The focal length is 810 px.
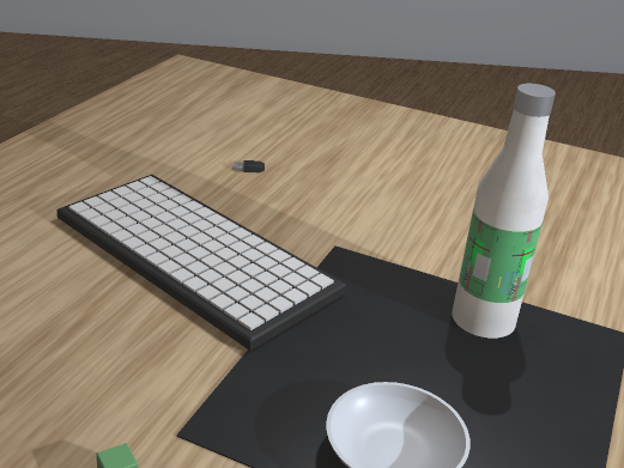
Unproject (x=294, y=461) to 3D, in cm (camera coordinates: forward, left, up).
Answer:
(61.0, 1.3, -17.0)

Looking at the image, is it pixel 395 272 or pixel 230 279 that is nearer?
pixel 230 279

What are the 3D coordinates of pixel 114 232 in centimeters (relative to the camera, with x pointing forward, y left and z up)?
(83.4, 20.4, 0.1)

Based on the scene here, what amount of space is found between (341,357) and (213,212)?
24.9 centimetres

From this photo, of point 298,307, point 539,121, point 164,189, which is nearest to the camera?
point 539,121

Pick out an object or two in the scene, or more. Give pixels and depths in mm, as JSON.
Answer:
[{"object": "keyboard", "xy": [204, 259], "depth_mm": 802}, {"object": "bottle", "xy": [506, 222], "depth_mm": 696}, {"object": "bowl", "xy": [398, 436], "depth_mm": 636}]

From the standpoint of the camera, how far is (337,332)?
748 mm

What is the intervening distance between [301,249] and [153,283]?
16.7cm

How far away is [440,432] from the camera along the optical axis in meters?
0.64

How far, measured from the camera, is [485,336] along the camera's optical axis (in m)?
0.76

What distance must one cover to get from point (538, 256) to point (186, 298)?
0.39 m

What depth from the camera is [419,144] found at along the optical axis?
1.12 meters

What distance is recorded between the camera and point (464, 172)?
3.457 feet

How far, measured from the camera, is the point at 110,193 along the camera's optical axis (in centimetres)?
90.0

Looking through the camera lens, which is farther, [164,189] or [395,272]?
[164,189]

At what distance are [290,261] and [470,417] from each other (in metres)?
0.24

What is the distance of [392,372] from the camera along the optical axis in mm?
706

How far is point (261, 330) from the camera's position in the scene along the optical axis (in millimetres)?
718
